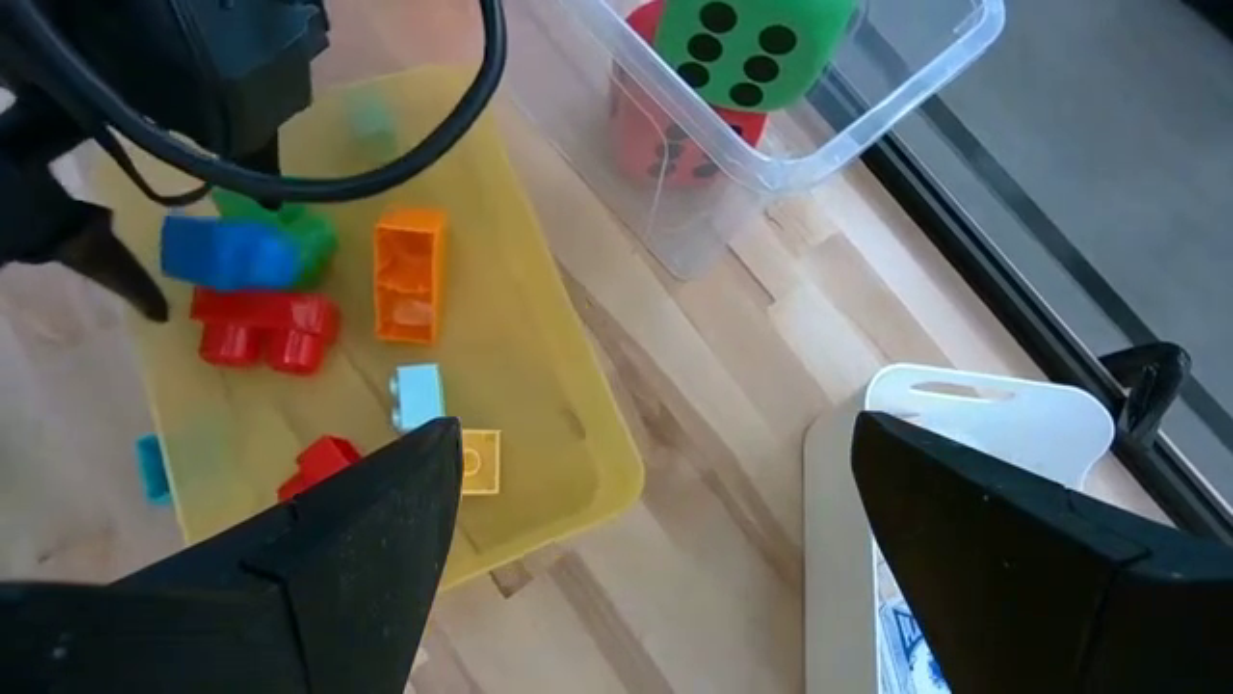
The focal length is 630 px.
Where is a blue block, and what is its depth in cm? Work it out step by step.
Location: (224, 253)
Edge pixels: (227, 290), (232, 221)
Size in pixels = √((232 - 227)² + (290 - 221)²) = 69 px
True size ≈ 3.3 cm
Depth = focal length × true size / size in pixels = 630 × 3.3 / 69 = 30.1 cm
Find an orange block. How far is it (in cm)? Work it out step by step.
Location: (409, 234)
Edge pixels: (406, 339), (411, 208)
Size in pixels = √((411 - 406)² + (339 - 208)²) = 131 px
True size ≈ 7.0 cm
Depth = focal length × true size / size in pixels = 630 × 7.0 / 131 = 33.7 cm
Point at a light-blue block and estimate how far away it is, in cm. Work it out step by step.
Location: (417, 378)
Edge pixels: (395, 400), (441, 395)
Size in pixels = √((441 - 395)² + (400 - 395)²) = 46 px
True size ≈ 2.2 cm
Depth = focal length × true size / size in pixels = 630 × 2.2 / 46 = 30.1 cm
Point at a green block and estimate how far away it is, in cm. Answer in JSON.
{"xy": [746, 49], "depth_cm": 29.1}
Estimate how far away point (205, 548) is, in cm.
6.3
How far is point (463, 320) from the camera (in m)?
0.362
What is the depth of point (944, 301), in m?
0.423
